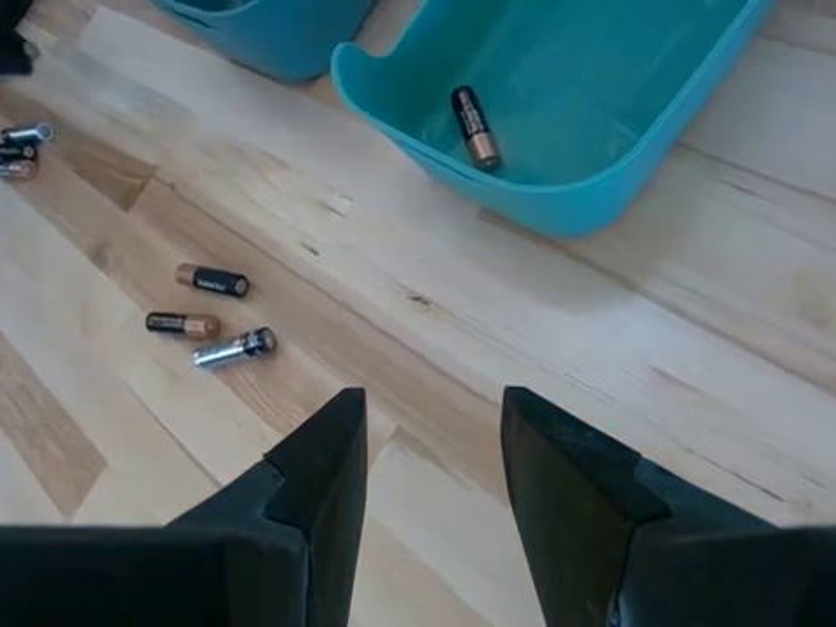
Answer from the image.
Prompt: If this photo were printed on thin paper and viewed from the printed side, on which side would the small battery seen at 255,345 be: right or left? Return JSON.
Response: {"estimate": "left"}

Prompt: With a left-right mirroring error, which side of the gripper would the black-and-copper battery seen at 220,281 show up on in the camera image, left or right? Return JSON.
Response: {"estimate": "right"}

